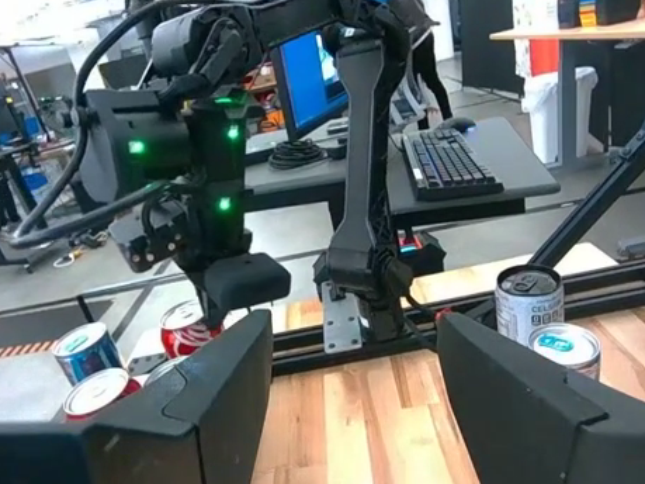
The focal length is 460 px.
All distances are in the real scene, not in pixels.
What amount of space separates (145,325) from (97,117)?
246.3 centimetres

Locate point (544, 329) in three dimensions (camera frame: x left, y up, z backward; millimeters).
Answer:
(-185, -73, -380)

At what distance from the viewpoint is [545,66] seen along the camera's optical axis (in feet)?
11.080

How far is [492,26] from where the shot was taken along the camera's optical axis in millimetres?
4639

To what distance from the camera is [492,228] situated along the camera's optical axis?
2.757 meters

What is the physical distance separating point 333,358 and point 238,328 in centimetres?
52.3

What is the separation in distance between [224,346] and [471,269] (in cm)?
70.5

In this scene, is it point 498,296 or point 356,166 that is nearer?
point 498,296

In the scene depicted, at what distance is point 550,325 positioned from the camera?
381 mm

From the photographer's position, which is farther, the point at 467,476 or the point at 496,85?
the point at 496,85

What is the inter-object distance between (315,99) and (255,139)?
1.251ft

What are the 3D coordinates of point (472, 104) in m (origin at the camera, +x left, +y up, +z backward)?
(-1.558, 1.420, -4.768)

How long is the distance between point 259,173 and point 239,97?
2.164ft

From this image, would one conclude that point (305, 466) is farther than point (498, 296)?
Yes

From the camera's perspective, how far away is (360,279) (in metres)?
0.545

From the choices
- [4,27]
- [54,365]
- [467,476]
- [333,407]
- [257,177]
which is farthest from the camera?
[4,27]

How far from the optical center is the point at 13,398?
2163mm

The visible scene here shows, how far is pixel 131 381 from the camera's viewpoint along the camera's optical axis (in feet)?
1.260

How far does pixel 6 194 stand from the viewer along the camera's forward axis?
3.862 metres

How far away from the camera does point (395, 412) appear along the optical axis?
50.6 cm

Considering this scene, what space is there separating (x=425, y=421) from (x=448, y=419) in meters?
0.025

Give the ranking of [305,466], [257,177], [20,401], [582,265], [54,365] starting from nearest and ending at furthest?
[305,466] → [582,265] → [257,177] → [20,401] → [54,365]

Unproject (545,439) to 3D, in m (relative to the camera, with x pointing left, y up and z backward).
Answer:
(-0.032, -0.028, -0.064)
